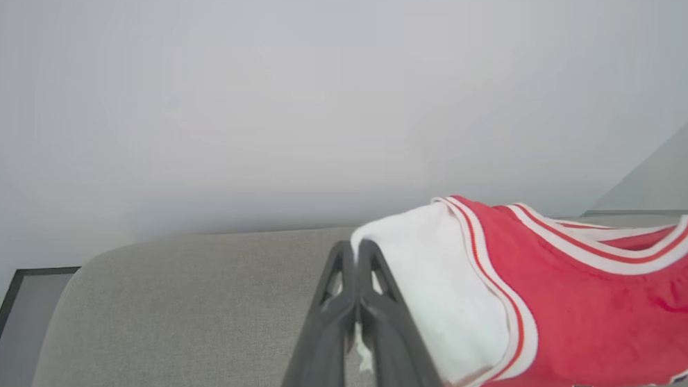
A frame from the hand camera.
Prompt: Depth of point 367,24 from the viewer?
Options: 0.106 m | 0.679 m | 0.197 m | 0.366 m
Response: 0.366 m

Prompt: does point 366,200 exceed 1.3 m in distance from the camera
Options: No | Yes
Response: No

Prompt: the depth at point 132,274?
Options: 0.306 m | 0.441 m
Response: 0.441 m

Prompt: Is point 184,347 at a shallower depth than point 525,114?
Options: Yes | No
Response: Yes

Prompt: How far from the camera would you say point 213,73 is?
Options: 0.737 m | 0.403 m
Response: 0.403 m

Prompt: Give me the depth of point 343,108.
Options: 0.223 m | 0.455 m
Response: 0.455 m

